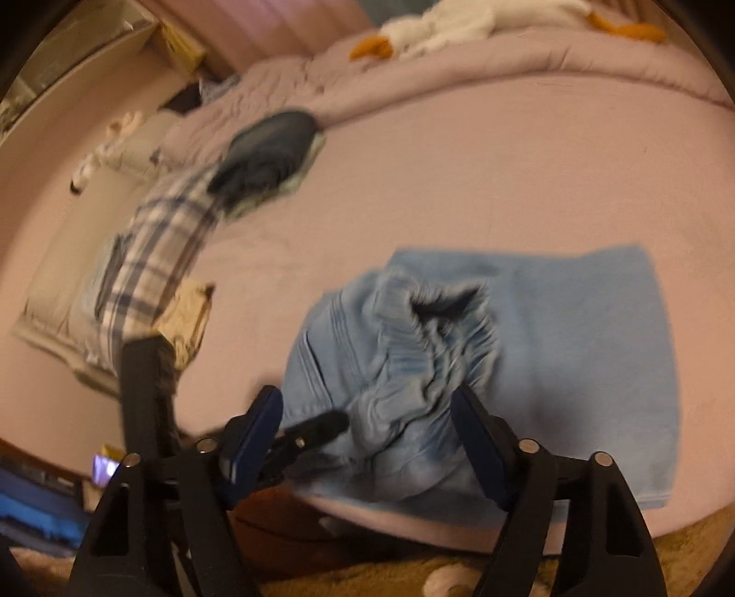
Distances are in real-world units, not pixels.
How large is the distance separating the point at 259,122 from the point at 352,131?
8.25 inches

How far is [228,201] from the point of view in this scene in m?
0.507

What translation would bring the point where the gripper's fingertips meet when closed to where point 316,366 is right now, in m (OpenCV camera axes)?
(-0.034, -0.004, 0.050)

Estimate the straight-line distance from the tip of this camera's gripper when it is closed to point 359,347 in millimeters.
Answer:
42

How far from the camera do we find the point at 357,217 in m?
0.337

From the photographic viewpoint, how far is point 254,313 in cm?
35.3

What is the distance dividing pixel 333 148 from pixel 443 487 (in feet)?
1.828

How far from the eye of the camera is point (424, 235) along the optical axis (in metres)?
0.271

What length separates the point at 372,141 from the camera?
0.421m

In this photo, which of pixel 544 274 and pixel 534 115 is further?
pixel 534 115

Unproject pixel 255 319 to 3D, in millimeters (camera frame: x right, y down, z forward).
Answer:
(-143, 5, 345)

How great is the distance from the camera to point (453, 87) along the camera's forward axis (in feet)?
1.317

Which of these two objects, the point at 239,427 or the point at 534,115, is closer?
the point at 239,427

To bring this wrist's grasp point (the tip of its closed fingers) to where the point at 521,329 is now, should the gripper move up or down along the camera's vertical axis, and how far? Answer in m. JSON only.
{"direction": "up", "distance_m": 0.027}

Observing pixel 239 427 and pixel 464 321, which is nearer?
pixel 239 427

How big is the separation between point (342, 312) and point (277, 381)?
155 mm

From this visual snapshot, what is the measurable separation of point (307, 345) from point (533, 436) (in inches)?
6.18

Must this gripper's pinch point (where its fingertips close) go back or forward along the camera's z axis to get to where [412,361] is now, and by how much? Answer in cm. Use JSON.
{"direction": "forward", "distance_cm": 2.7}

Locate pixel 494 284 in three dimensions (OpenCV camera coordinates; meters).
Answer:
(0.095, -0.023, 0.197)

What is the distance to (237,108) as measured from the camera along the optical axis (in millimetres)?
672

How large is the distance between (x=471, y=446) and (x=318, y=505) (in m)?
0.172

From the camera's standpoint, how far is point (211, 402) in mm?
323

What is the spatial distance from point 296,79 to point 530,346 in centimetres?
112.1

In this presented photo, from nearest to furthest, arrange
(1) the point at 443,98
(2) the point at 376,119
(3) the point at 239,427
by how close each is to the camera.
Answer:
(3) the point at 239,427, (1) the point at 443,98, (2) the point at 376,119

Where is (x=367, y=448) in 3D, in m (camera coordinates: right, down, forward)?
(0.000, 0.078, 0.154)

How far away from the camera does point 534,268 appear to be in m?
0.189

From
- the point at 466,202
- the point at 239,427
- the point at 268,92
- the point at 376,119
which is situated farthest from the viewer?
the point at 268,92
